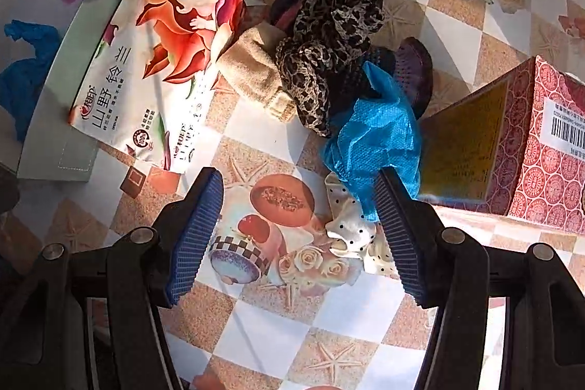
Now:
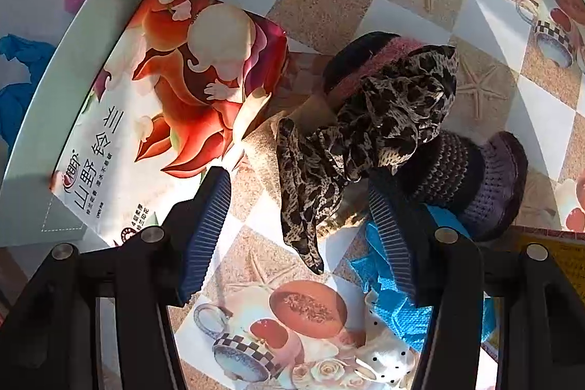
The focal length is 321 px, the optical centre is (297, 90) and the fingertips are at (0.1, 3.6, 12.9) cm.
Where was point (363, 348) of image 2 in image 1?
[331, 222]
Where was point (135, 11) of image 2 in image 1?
out of view
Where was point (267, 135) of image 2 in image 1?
[237, 52]
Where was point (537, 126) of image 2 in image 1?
[447, 43]
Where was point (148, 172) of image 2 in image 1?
[152, 84]
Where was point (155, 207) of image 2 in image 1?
[160, 108]
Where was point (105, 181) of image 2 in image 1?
[119, 99]
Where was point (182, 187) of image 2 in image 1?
[179, 89]
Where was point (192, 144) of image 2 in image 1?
[184, 59]
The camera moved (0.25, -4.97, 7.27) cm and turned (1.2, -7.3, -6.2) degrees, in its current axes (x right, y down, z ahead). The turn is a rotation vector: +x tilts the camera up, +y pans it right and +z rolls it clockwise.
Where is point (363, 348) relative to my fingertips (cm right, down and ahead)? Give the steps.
In image 1: (331, 222)
Lens distortion: too large to triangulate
Estimated depth ~ 14.3 cm
Right of the camera ~ 4.0 cm
Down from the camera ~ 15.4 cm
From the fingertips = (right, down, depth) - fingertips = (4.0, 15.4, 14.3) - (0.1, 3.6, 12.9) = (3.9, 11.8, 1.4) cm
Would the fingertips close on that exact spot? no
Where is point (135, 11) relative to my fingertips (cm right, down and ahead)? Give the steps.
In image 1: out of view, so can't triangulate
Estimated depth ~ 18.1 cm
Right of the camera ~ -10.3 cm
Down from the camera ~ -5.0 cm
From the fingertips = (right, down, depth) - fingertips = (-10.3, -5.0, 18.1) - (0.1, 3.6, 12.9) = (-10.4, -8.6, 5.2) cm
Would the fingertips close on that exact spot? no
